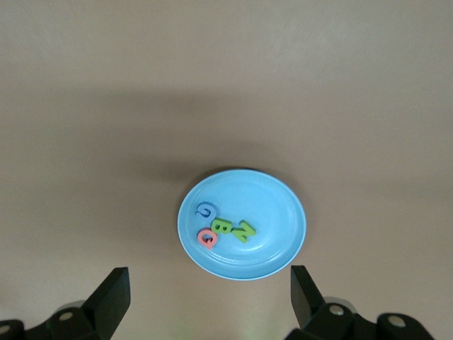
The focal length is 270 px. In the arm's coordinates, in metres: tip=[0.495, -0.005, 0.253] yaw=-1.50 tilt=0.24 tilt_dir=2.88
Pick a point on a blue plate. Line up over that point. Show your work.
Blue plate: pixel (253, 203)
Spot straight below the gripper: (232, 152)
Offset right in the image ≈ 0.032 m
Offset up in the image ≈ -0.080 m
Image right, in the arm's axes = (cos(yaw), sin(yaw)) = (cos(-1.50), sin(-1.50)) = (0.071, -0.997)
Image up, in the arm's axes = (-sin(yaw), cos(yaw)) = (0.997, 0.071)
Move = offset right × image right + offset up × image up = 0.032 × (0.071, -0.997) + (-0.080) × (0.997, 0.071) = (-0.077, -0.038) m
New position = tip + move = (0.495, -0.005) + (-0.077, -0.038) = (0.418, -0.043) m
Distance to move = √((-0.077)² + (-0.038)²) = 0.086 m
Lined up before moving (within 0.02 m)? 0.086 ≥ 0.02, so no
